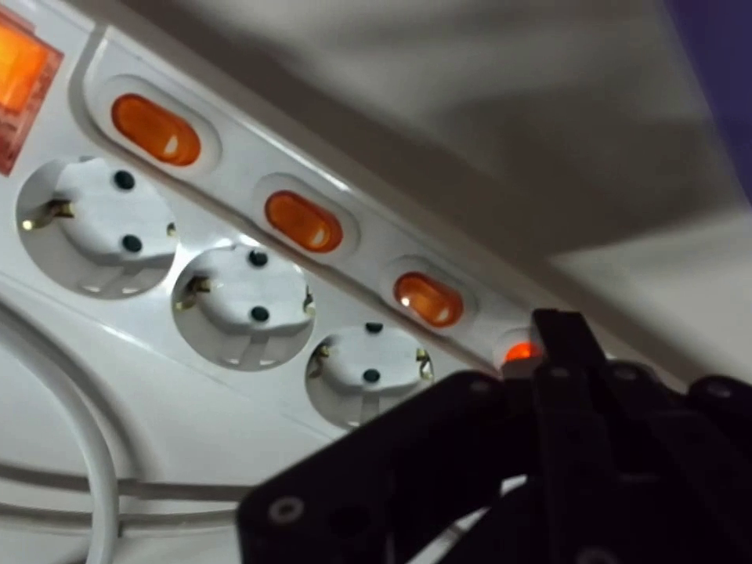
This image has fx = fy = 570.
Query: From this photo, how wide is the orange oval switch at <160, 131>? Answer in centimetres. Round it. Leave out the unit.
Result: 1
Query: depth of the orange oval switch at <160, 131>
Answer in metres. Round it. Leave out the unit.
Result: 0.14
